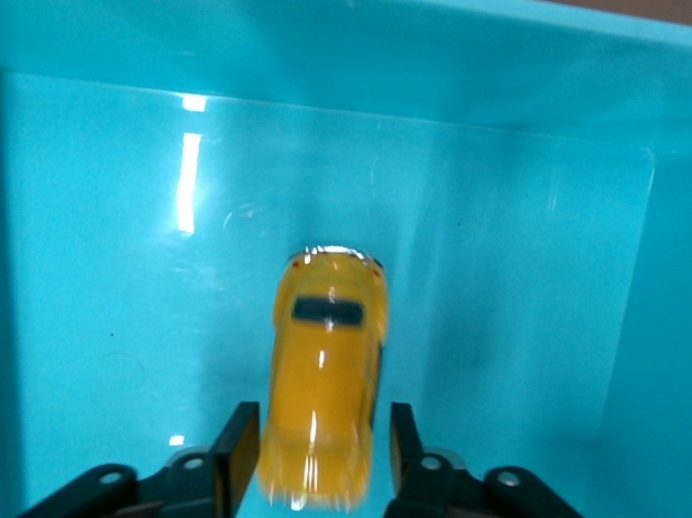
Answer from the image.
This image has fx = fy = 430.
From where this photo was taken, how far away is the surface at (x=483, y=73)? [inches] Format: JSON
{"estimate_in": 4.9}
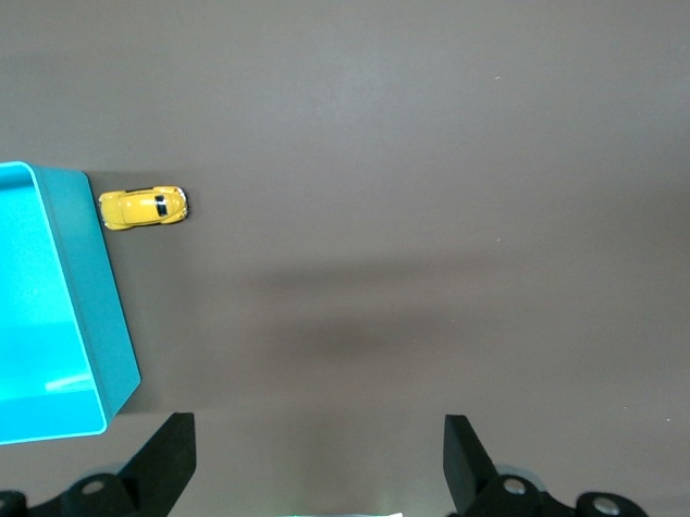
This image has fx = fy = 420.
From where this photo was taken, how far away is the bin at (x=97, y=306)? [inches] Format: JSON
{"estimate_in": 20.4}
